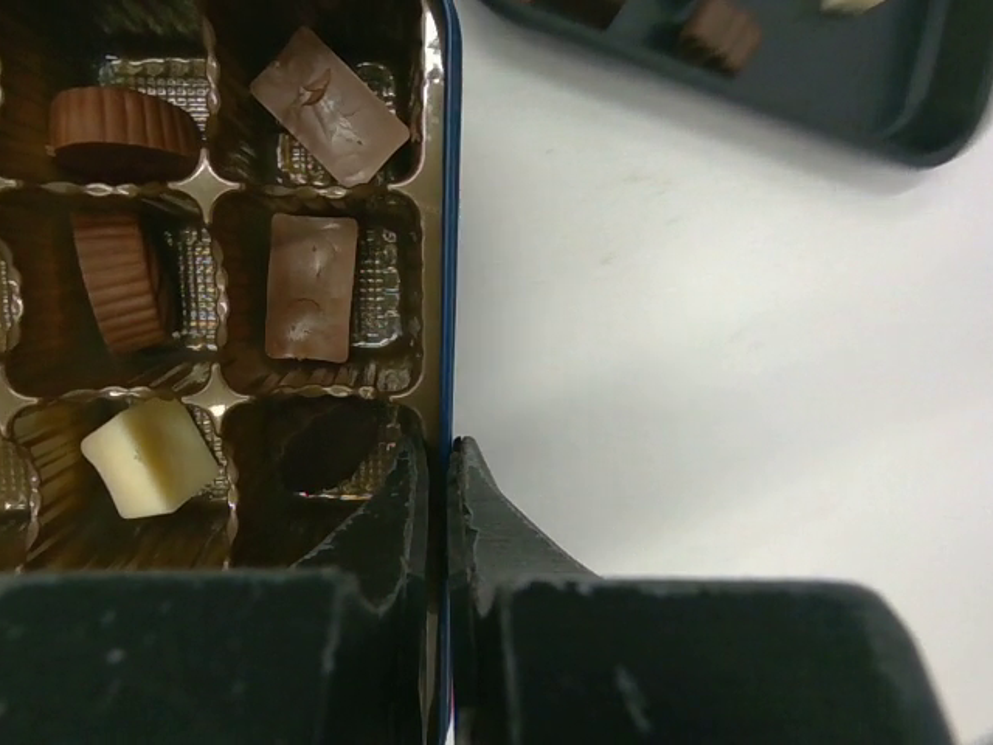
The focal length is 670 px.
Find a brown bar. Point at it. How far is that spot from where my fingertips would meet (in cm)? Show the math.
Where the fingertips would meet: at (440, 450), depth ≈ 15.0 cm
Brown bar: at (312, 255), depth ≈ 17.4 cm
Forward = object depth - fingertip depth = 17.4 - 15.0 = 2.4 cm
Right of the fingertips ≈ -3.4 cm
Down from the fingertips ≈ -4.8 cm
Straight-line distance = √(forward² + right² + down²) = √(2.4² + (-3.4)² + (-4.8)²) = 6.4 cm
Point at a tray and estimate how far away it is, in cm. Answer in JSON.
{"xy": [878, 78], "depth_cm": 27.4}
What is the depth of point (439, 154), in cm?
12.8
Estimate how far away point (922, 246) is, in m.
0.298
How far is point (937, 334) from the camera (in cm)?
30.8
